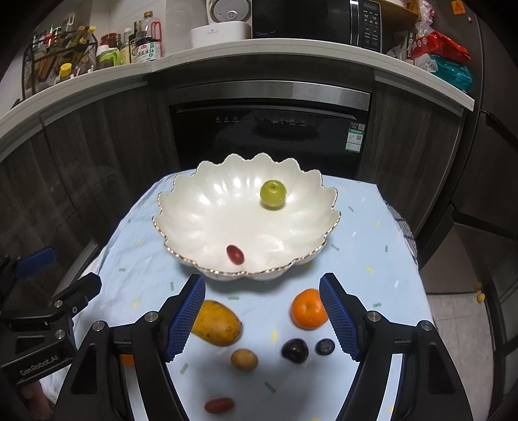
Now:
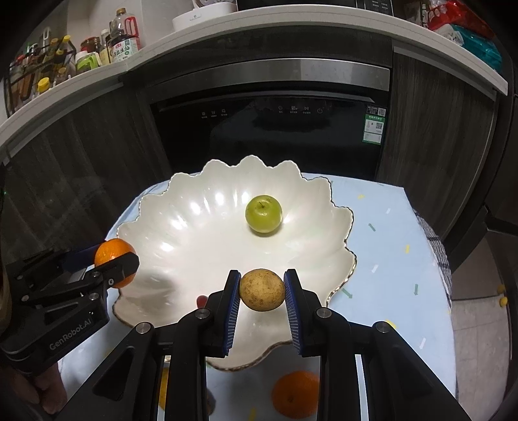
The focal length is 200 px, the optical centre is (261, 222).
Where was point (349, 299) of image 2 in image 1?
[337, 251]
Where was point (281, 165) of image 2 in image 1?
[285, 161]
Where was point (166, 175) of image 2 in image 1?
[173, 168]
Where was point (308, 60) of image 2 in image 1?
[305, 84]
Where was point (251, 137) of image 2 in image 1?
[255, 142]
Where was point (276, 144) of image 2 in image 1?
[275, 149]
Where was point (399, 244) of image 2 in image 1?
[372, 220]
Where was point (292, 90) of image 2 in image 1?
[293, 106]
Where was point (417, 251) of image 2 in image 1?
[386, 225]
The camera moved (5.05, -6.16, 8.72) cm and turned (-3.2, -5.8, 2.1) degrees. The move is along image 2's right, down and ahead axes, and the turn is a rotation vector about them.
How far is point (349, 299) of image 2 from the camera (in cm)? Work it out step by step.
In image 1: (337, 251)
Lens distortion: too large to triangulate
Estimated depth ≈ 19.6 cm
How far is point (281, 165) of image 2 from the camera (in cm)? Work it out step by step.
In image 1: (285, 161)
Lens distortion: small
With the camera's turn undone = (285, 161) rotated by (3.2, 5.8, -2.1) degrees = (304, 146)
Parallax in x = 304 - 281 = 23 px
Pixels from centre = 304 - 261 = 43 px
Depth = (focal length · move right - pixels from centre · move ahead) / parallax = (200 · 5.05 - 43 · 8.72) / 23 = (1010 - 374.96) / 23 = 635.04 / 23 = 27.6 cm
